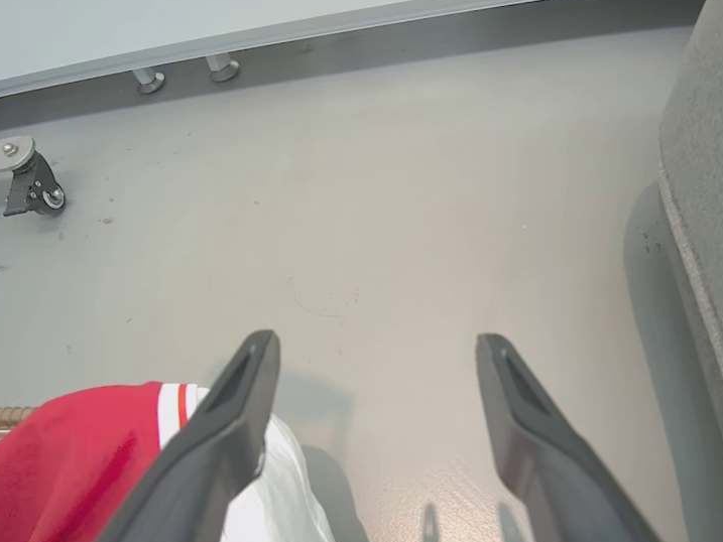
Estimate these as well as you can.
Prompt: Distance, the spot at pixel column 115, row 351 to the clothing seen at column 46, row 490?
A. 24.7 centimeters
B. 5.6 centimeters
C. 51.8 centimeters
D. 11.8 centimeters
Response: A

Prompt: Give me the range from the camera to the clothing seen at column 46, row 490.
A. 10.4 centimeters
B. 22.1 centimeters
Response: B

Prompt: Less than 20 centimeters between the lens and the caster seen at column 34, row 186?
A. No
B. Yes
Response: A

